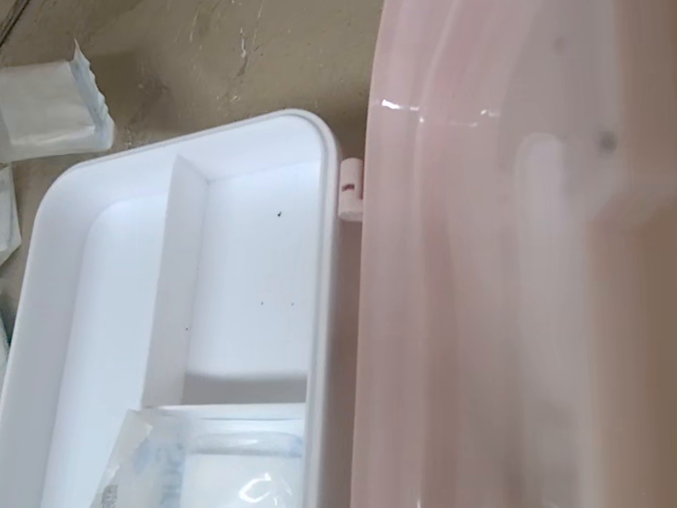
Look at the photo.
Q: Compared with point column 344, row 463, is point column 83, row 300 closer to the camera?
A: No.
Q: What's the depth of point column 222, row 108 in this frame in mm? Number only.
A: 462
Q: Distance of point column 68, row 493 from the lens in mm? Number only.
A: 260
